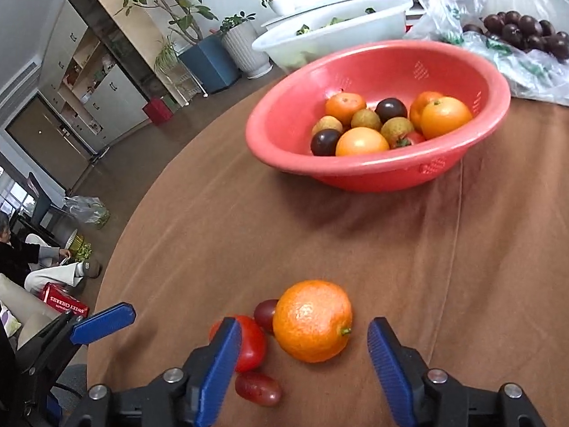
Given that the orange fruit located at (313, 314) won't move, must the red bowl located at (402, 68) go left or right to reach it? left
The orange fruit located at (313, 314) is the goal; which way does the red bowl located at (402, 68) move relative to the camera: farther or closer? closer
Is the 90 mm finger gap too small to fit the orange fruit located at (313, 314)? Nope.
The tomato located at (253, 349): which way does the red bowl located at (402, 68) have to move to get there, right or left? left
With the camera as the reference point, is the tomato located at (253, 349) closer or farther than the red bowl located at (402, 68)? closer
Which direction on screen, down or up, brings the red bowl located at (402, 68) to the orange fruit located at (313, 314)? down
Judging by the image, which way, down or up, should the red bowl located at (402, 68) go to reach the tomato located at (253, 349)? down
